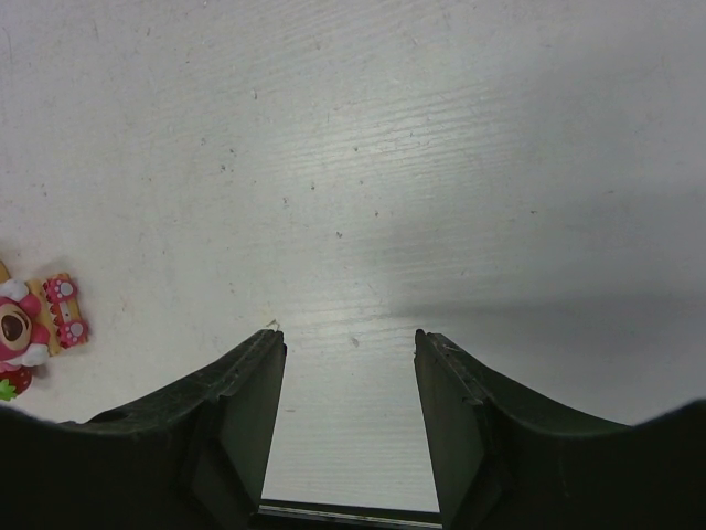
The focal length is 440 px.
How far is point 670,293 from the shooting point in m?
0.168

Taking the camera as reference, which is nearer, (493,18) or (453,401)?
(453,401)

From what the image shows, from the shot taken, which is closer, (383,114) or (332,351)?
(383,114)

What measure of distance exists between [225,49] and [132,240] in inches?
4.68

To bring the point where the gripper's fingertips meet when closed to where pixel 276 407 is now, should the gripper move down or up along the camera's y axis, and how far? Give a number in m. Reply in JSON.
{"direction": "down", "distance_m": 0.027}

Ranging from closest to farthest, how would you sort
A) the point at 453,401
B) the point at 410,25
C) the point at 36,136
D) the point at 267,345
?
the point at 453,401, the point at 267,345, the point at 410,25, the point at 36,136

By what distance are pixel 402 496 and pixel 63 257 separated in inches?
9.71

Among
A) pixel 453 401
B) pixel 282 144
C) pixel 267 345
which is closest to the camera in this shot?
pixel 453 401

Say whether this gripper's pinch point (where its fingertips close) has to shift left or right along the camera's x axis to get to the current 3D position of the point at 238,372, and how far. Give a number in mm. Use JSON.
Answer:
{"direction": "left", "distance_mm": 22}

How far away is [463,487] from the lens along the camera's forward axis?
8.8cm

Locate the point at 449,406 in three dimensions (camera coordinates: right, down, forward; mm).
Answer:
(23, 33, 100)

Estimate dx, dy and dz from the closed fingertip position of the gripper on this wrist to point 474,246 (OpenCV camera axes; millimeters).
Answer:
(57, -26, 40)

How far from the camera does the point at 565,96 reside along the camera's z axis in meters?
0.168

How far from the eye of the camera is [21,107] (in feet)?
0.855

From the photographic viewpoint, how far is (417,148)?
0.190 meters

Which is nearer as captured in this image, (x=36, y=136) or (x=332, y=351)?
(x=332, y=351)

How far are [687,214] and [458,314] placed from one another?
95mm

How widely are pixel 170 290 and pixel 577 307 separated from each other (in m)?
0.209

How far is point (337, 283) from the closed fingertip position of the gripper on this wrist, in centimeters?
6.5

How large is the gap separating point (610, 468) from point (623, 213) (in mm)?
154

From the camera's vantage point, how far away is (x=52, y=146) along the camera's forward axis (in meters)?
0.258

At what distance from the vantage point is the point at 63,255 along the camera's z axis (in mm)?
271

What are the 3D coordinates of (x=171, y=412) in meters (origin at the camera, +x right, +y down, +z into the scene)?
(-0.031, 0.025, 0.074)

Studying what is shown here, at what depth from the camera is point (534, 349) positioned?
0.619 feet

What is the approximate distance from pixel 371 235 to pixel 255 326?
8.2cm

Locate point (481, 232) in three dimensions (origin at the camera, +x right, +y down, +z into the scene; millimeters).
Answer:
(56, -13, 187)

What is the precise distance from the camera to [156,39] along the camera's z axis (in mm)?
223
